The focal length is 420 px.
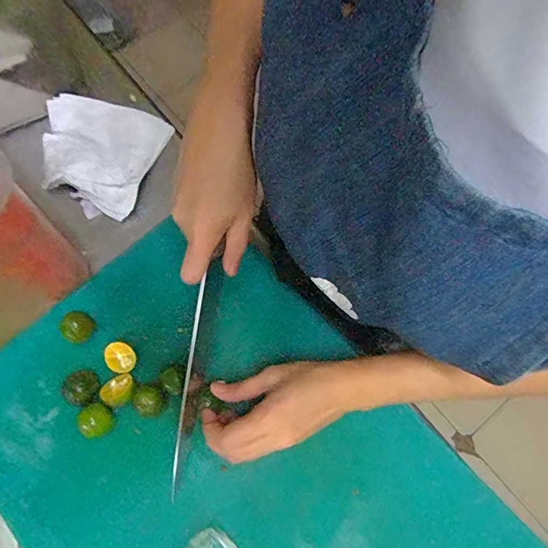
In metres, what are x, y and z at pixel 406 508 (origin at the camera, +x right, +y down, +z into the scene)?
(0.110, 0.195, 0.349)

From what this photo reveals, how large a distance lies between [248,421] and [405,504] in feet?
0.521

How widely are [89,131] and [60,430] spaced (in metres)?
0.300

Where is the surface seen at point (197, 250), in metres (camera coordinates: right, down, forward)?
(-0.054, -0.016, 0.294)

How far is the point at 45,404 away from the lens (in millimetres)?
358

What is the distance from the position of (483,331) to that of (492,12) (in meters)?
0.147

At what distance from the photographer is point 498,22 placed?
6.01 inches

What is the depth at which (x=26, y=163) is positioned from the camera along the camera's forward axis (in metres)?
0.437

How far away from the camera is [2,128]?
0.448m

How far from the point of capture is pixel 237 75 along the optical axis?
0.271 meters

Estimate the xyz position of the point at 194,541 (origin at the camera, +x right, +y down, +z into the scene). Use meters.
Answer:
(-0.059, 0.200, 0.315)

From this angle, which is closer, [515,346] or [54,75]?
[515,346]

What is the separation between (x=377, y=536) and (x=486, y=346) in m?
0.210

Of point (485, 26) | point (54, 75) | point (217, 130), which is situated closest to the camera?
point (485, 26)

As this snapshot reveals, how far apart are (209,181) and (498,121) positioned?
17.4 centimetres

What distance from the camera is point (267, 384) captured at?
331 millimetres

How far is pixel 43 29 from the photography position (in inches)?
15.82

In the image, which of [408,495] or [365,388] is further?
[408,495]

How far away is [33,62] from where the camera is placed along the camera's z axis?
0.416m

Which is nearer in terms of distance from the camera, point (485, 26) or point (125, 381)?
point (485, 26)

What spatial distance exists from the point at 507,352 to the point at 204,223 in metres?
0.197

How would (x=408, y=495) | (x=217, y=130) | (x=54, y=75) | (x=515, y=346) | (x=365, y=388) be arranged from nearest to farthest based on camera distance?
(x=515, y=346), (x=217, y=130), (x=365, y=388), (x=408, y=495), (x=54, y=75)

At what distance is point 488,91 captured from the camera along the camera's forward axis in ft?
0.534
